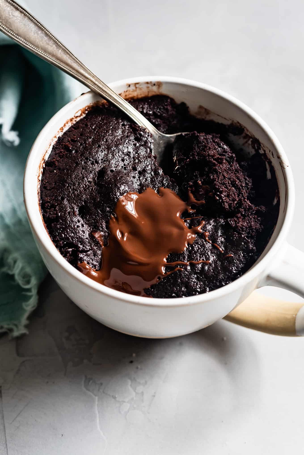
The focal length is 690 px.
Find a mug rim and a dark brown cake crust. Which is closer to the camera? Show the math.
Mug rim: at (142, 300), depth ≈ 22.6 cm
Dark brown cake crust: at (133, 168), depth ≈ 26.4 cm
Comparison: 22.6 < 26.4
Closer: mug rim
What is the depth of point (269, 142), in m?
0.26
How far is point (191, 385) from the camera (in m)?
0.28
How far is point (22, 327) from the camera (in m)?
0.28
